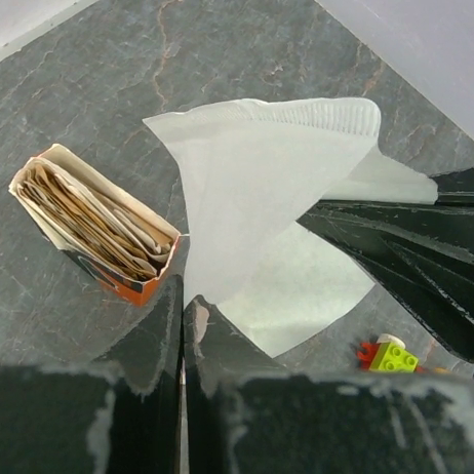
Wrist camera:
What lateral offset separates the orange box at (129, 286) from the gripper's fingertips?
Left: 4.7 cm.
